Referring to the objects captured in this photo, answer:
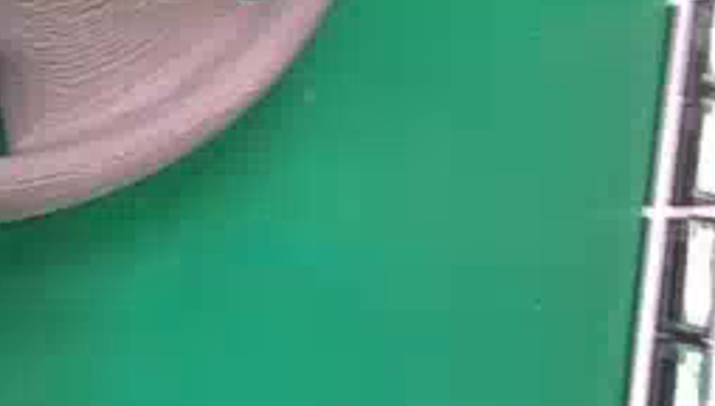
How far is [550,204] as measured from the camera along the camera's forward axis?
1.225ft

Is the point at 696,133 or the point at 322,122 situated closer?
the point at 322,122

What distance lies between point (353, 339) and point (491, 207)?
0.113 metres

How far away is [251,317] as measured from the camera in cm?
25.0

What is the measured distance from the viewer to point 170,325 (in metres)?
0.229

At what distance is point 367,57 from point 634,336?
270 mm

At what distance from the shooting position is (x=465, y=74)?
0.334 metres

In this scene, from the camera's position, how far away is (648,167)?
1.456 ft

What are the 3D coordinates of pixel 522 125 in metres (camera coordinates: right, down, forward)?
(0.092, -0.044, 0.360)

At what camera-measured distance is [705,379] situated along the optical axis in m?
0.384

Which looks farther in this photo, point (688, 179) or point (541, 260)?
point (688, 179)

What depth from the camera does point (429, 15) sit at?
1.051ft

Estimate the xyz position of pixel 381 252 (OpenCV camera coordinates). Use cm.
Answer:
(1.0, 2.3, 29.2)

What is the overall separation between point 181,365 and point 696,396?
1.027ft

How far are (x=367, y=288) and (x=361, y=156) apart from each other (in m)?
0.062

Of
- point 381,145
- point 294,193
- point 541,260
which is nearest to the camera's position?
point 294,193

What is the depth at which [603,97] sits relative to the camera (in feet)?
1.350

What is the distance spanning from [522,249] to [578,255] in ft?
0.175

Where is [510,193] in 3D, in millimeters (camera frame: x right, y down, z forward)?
(84, -6, 351)

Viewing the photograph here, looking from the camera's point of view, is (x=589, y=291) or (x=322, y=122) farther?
(x=589, y=291)

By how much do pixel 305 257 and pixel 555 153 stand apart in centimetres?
18.7

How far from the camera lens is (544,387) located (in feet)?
1.192

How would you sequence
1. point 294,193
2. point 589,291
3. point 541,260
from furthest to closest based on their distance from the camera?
point 589,291 → point 541,260 → point 294,193
